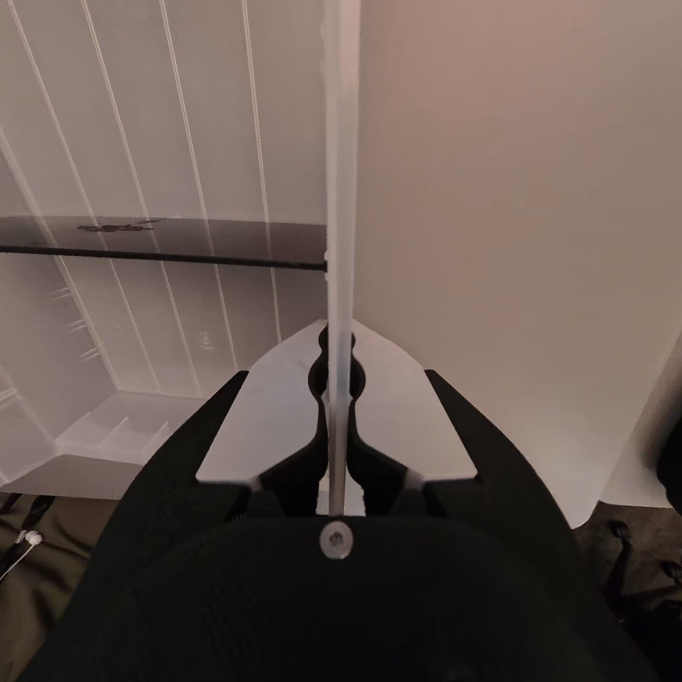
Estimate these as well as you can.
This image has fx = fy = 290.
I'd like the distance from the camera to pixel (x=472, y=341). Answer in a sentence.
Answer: I'd estimate 17cm.
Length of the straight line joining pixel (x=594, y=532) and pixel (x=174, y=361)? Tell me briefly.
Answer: About 187cm.
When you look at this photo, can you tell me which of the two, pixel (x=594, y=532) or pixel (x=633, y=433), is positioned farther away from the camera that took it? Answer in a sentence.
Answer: That would be pixel (x=594, y=532).
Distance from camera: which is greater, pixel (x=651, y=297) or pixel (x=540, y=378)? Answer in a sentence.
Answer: It's pixel (x=540, y=378).
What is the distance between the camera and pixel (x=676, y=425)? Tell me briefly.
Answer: Maybe 21cm.
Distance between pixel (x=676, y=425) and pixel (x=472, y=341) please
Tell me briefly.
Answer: Around 19cm, point to point.
